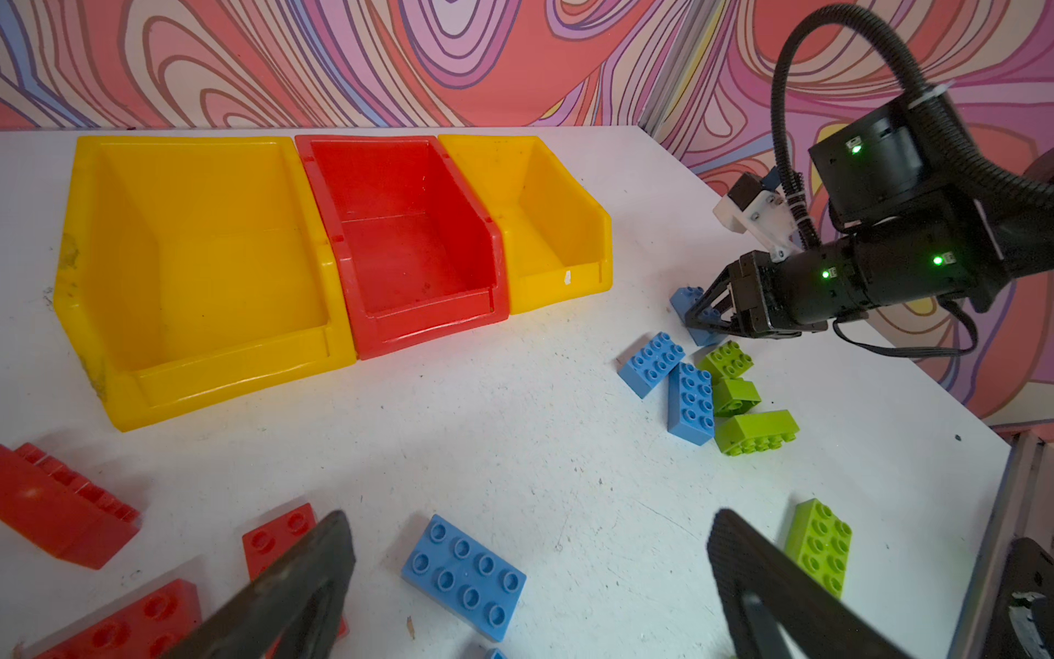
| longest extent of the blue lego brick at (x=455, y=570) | 0.063 meters |
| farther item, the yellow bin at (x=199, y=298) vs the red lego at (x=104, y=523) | The yellow bin |
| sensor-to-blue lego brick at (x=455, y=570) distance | 0.204 meters |
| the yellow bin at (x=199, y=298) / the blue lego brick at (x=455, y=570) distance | 0.262 meters |
